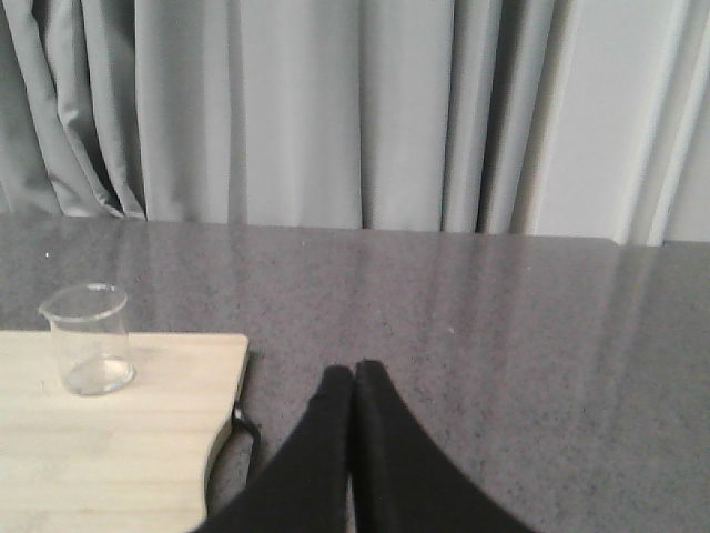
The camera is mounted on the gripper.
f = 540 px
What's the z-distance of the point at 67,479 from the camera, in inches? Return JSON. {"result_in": 11.6}
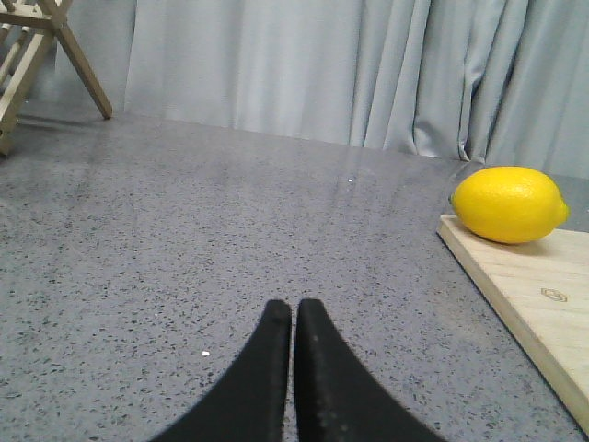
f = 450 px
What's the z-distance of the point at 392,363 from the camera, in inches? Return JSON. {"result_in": 10.1}
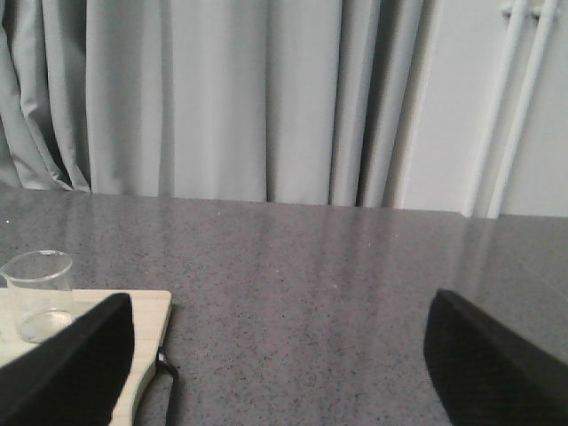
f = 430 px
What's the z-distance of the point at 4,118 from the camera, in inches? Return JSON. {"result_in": 26.8}
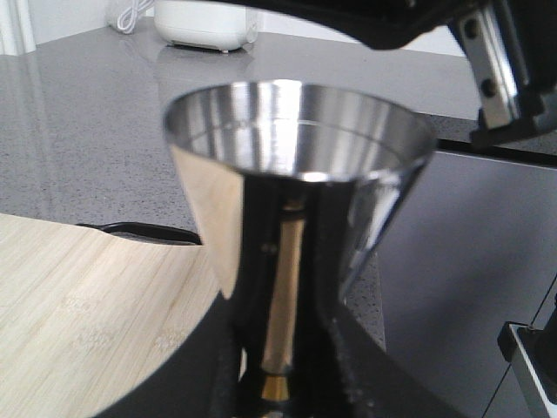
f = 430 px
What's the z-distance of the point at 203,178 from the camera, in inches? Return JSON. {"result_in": 2.6}
